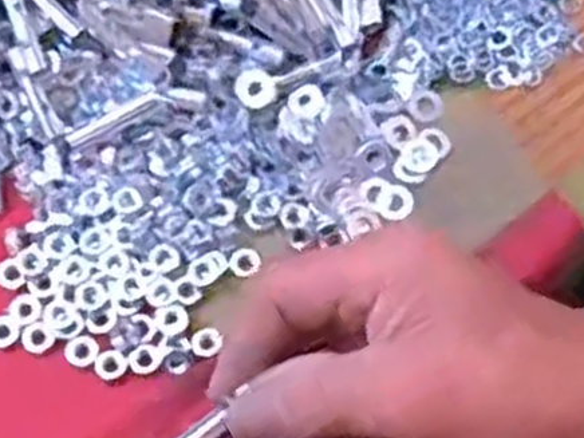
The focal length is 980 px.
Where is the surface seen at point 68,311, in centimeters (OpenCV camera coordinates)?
(-9.9, 4.1, 42.7)

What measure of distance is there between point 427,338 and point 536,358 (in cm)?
3.8

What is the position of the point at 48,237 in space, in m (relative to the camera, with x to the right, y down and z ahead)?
(-0.109, 0.008, 0.435)

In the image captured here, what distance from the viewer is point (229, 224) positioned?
1.453 feet

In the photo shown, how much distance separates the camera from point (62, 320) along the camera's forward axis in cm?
42.5

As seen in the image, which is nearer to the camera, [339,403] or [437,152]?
[339,403]

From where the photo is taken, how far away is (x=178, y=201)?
442 millimetres

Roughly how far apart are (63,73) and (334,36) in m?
0.13

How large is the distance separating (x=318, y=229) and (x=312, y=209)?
0.033 feet

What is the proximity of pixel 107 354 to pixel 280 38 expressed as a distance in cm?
16.7

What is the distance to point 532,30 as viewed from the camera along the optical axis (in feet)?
1.59

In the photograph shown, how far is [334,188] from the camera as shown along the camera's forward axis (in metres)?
0.45

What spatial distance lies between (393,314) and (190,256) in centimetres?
14.1

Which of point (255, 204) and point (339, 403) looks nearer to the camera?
point (339, 403)

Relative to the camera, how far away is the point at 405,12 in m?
0.48

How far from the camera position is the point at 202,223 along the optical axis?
17.39 inches

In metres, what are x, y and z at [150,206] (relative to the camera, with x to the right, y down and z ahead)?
(-0.064, -0.005, 0.440)

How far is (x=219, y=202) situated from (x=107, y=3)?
0.10 m

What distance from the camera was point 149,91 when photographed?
44.8cm

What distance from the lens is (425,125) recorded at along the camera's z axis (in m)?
0.47

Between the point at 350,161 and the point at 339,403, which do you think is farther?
the point at 350,161
